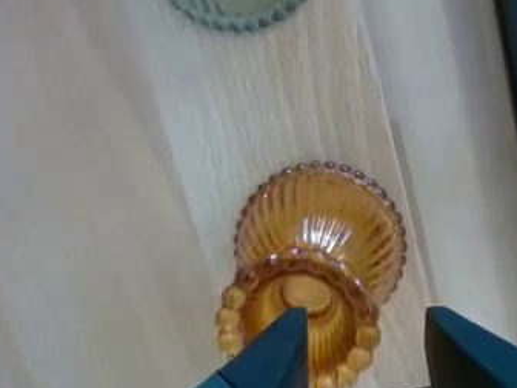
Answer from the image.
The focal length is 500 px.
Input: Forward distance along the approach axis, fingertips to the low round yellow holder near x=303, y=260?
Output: 1.5 cm
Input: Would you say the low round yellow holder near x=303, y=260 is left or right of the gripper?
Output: left
